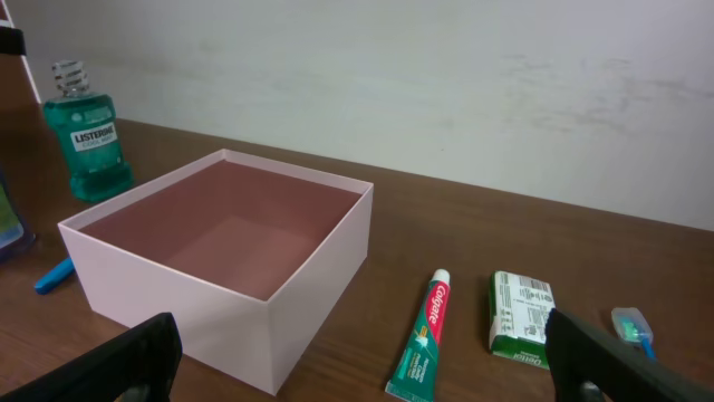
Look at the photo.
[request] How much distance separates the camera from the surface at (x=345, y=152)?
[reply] About 0.666 metres
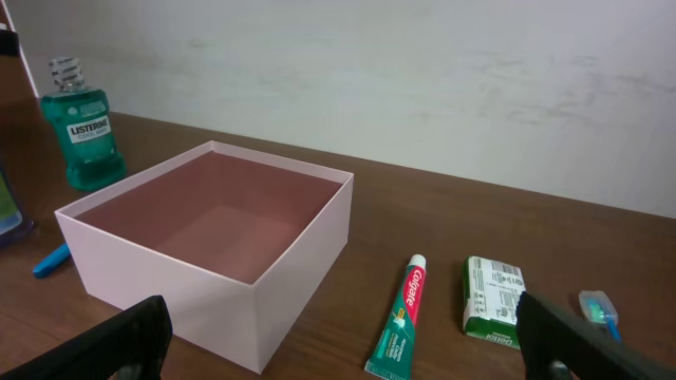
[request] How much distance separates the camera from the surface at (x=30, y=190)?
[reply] About 0.476 metres
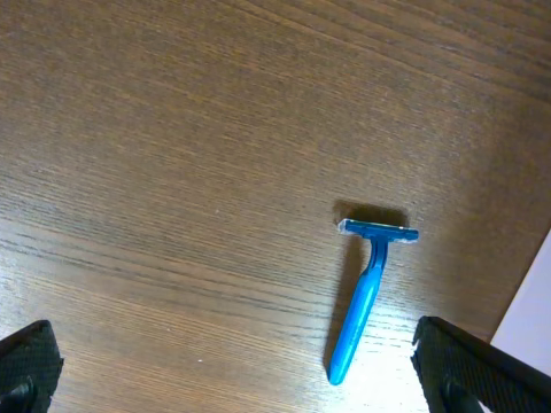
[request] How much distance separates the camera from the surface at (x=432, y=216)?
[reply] About 0.221 metres
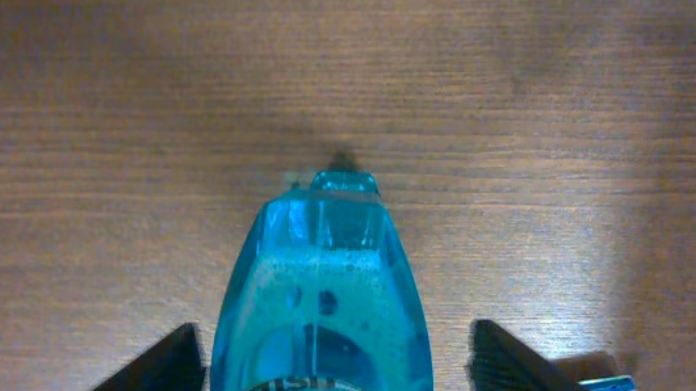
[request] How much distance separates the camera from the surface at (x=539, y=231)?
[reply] About 0.198 metres
